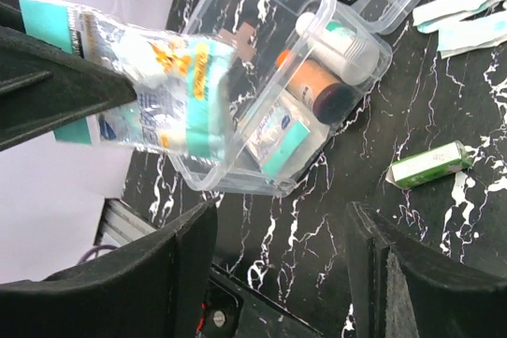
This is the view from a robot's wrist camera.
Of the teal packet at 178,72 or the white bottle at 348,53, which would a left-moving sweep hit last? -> the teal packet
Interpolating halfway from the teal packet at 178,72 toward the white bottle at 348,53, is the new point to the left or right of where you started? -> right
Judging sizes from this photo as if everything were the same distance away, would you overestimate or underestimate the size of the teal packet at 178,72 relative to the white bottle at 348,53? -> overestimate
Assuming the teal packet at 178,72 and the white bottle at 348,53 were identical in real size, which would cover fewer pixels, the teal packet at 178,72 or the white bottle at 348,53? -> the white bottle
